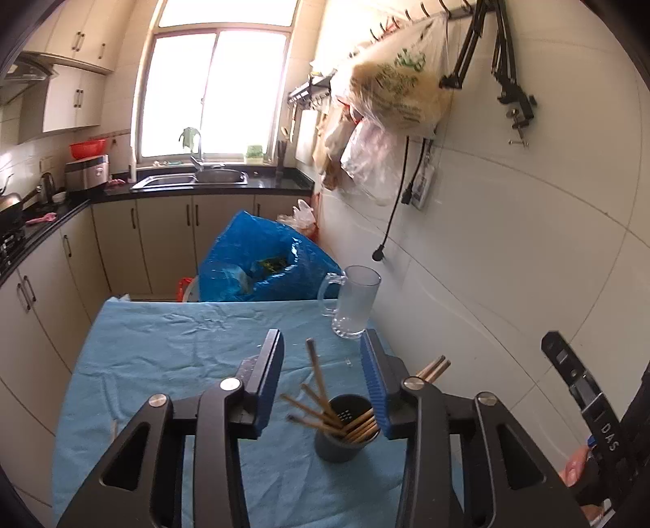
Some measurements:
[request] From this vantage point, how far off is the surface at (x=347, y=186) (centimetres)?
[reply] 100.1 cm
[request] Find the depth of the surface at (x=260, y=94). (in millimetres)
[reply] 1520 mm
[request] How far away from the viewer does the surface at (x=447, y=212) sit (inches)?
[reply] 20.1 in
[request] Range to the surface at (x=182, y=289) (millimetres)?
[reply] 880 mm
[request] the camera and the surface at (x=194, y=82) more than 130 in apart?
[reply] No
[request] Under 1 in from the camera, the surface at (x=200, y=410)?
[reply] No
